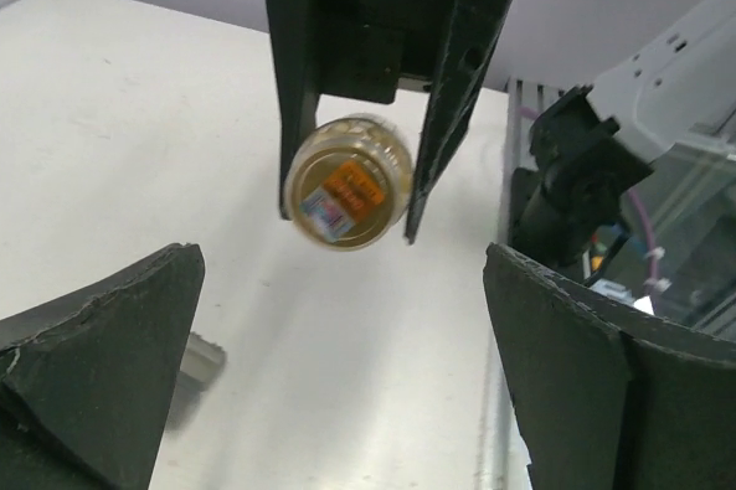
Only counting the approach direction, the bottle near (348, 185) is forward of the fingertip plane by 0.026 metres.
